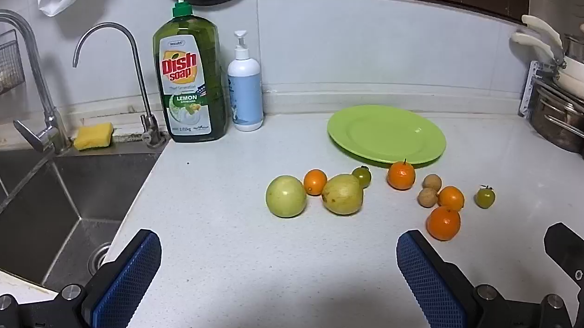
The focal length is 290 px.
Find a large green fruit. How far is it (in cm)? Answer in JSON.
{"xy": [342, 195], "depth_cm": 31.9}
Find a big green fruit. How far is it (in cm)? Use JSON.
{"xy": [285, 195], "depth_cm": 32.6}
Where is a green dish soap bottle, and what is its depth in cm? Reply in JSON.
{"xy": [185, 46], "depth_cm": 41.8}
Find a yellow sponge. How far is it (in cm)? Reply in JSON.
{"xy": [97, 136], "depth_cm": 53.7}
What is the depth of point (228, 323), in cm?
22.3
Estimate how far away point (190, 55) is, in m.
0.426
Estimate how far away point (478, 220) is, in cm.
30.8
